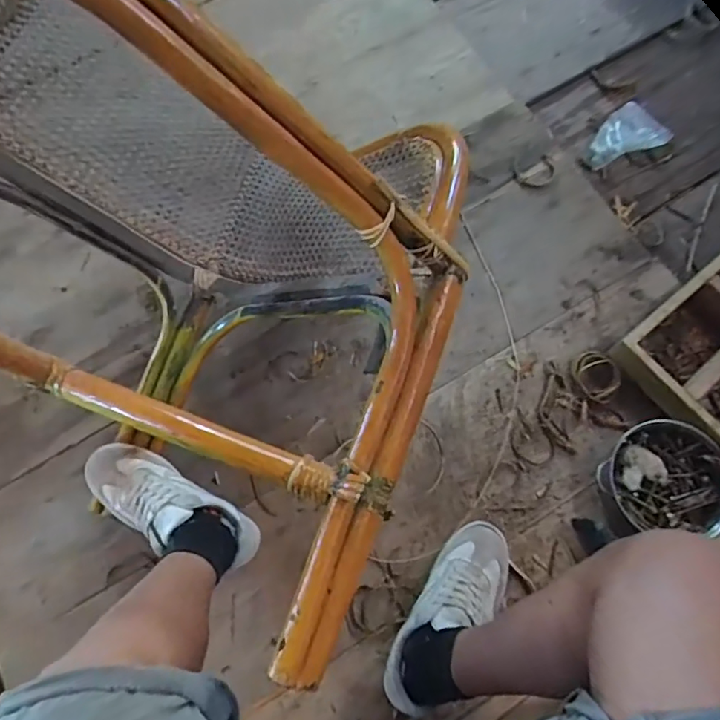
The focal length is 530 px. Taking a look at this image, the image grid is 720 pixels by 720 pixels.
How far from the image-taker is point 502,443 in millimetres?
823

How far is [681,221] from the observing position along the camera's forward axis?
0.897 metres

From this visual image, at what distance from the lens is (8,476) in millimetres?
812

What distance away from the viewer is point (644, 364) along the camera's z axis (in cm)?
80.0

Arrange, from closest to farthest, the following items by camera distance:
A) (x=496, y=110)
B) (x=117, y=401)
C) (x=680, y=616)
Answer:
(x=680, y=616), (x=117, y=401), (x=496, y=110)

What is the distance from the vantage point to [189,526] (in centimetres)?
68.1

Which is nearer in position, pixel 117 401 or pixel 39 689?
pixel 39 689

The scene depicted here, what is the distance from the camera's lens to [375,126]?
0.965 meters

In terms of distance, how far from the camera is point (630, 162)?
3.319 feet

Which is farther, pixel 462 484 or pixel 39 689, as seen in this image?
pixel 462 484

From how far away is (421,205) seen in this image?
2.049 ft

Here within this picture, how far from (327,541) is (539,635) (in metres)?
0.238

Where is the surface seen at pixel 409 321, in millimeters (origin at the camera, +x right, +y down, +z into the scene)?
(43, -33, 460)

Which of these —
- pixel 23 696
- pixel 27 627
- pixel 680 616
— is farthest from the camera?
pixel 27 627

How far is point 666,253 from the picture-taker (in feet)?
3.076

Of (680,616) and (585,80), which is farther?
(585,80)

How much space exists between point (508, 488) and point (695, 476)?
269mm

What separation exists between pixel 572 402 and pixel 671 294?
26.5cm

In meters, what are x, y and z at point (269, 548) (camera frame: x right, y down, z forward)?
(-0.135, 0.281, 0.794)

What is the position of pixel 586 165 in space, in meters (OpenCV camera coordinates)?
(0.420, -0.360, 0.988)

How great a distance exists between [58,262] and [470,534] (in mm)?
806

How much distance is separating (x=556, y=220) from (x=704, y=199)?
28.3cm

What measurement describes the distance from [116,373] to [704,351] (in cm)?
94.4
